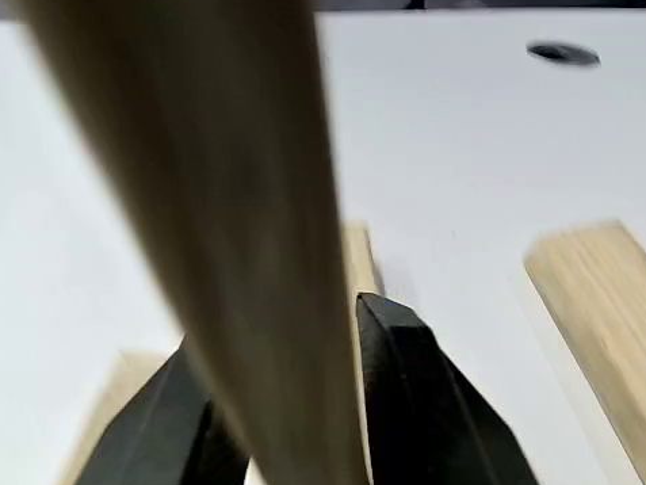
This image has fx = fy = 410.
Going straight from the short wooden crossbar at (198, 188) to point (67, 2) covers 2 cm.
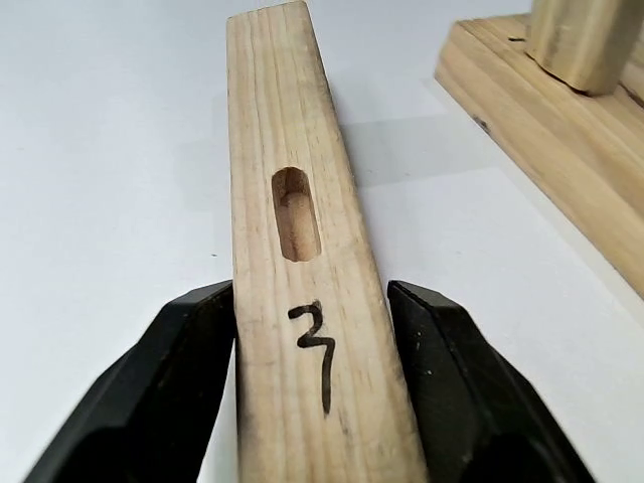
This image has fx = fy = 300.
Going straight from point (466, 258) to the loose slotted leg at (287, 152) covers 9 cm.
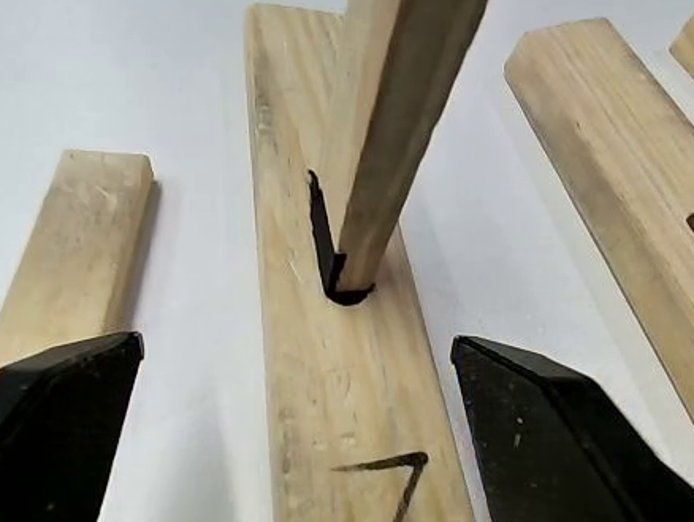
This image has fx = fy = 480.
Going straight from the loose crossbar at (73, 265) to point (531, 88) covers 17 cm.
